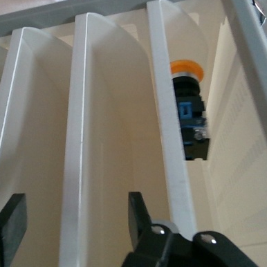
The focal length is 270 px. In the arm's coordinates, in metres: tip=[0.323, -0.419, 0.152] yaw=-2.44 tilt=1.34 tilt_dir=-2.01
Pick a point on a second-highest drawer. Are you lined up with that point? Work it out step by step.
Second-highest drawer: pixel (75, 143)
Going straight down, the gripper lands at: (78, 205)
Offset right in the picture ≈ 0.009 m
Offset up in the picture ≈ 0.041 m
Picture right, in the arm's axes = (cos(yaw), sin(yaw)) = (cos(-2.44), sin(-2.44)) = (-0.764, -0.645)
Picture up, in the arm's axes = (-sin(yaw), cos(yaw)) = (0.645, -0.764)
Move = offset right × picture right + offset up × picture up = 0.009 × (-0.764, -0.645) + 0.041 × (0.645, -0.764) = (0.020, -0.037) m
Goal = tip + move = (0.323, -0.419) + (0.020, -0.037) = (0.343, -0.456) m
Length of the move = √(0.020² + (-0.037)²) = 0.042 m
Lined up (within 0.02 m)? 0.042 ≥ 0.02, so no
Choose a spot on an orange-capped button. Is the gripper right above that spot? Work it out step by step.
Orange-capped button: pixel (186, 70)
Going straight down, the gripper lands at: (78, 205)
Offset right in the picture ≈ 0.052 m
Offset up in the picture ≈ 0.104 m
Picture right, in the arm's axes = (cos(yaw), sin(yaw)) = (cos(-2.44), sin(-2.44)) = (-0.764, -0.645)
Picture up, in the arm's axes = (-sin(yaw), cos(yaw)) = (0.645, -0.764)
Move = offset right × picture right + offset up × picture up = 0.052 × (-0.764, -0.645) + 0.104 × (0.645, -0.764) = (0.027, -0.113) m
Goal = tip + move = (0.323, -0.419) + (0.027, -0.113) = (0.350, -0.532) m
Length of the move = √(0.027² + (-0.113)²) = 0.116 m
Lined up (within 0.02 m)? 0.116 ≥ 0.02, so no
